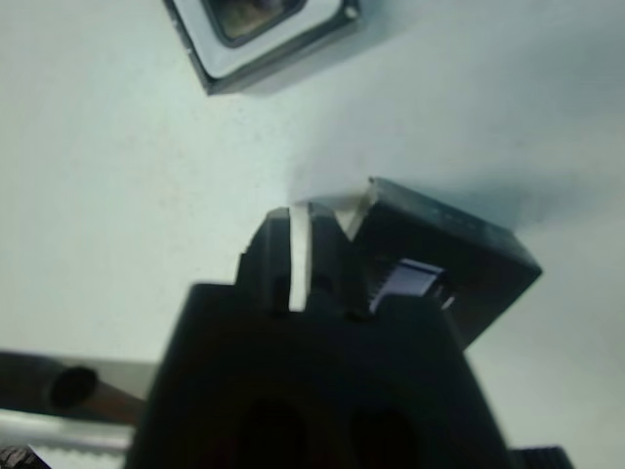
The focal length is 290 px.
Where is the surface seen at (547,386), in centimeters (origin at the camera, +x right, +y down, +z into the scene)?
(11.7, 7.1, 13.2)

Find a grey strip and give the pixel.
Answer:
(420, 278)

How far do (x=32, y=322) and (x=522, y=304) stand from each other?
1.111 ft

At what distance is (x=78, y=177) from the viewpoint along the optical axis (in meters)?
0.15

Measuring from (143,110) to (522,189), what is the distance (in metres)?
0.15

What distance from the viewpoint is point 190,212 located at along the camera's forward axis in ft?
0.46

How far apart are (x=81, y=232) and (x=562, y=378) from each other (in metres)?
0.26

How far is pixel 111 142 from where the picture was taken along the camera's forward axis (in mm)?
133

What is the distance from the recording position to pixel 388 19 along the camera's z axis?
8.7cm

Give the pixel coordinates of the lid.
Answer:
(449,265)

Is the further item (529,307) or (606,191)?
(529,307)

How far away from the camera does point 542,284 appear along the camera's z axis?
0.11 metres

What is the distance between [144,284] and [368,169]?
0.15m

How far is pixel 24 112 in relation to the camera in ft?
0.46

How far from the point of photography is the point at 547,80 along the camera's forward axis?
0.08m

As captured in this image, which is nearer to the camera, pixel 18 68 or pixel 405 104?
pixel 405 104

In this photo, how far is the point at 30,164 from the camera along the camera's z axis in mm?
153

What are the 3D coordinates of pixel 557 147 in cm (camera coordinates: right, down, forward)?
(8.2, -2.8, 9.0)

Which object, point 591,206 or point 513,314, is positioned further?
point 513,314
